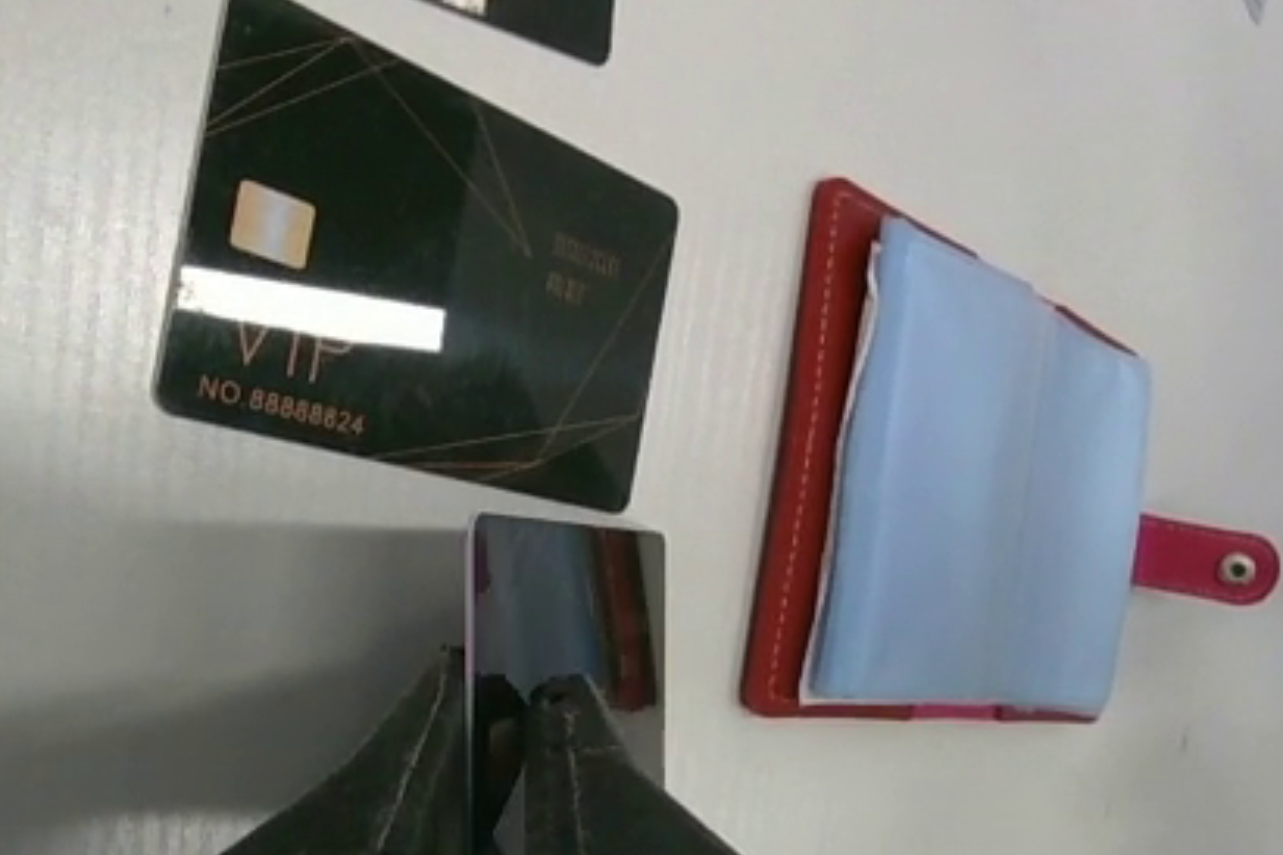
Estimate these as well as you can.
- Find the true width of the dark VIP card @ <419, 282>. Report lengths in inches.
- 2.1 inches
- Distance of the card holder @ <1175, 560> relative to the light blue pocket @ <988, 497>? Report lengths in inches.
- 4.6 inches
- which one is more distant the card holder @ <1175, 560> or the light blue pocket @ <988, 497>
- the card holder
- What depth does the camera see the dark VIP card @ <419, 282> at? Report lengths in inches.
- 6.7 inches
